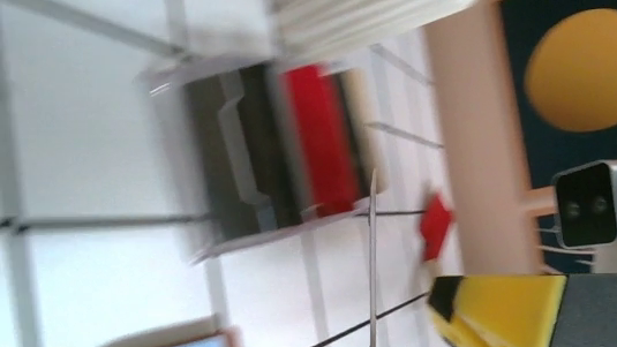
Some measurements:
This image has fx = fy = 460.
Input: How much distance separates the camera from the red credit card seen at (314,97) in cm? Round it. Don't use digits.
Output: Twenty-eight centimetres
Input: I'd like the real length of the red credit card seen at (314,97), please. Report lengths in cm. Round it. Don't use digits.
Output: Nine centimetres
